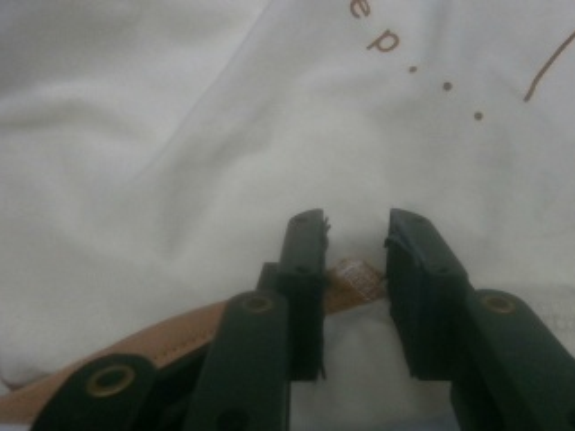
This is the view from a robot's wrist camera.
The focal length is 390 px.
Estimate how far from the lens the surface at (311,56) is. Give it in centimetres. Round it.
Its depth is about 13 centimetres.
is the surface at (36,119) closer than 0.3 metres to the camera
yes
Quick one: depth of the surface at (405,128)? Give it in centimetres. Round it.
11 centimetres from the camera.
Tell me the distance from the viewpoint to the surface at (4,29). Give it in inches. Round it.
6 inches from the camera.
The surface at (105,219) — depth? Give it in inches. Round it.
Depth: 5 inches.
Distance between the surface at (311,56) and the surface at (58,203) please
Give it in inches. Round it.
Roughly 4 inches.
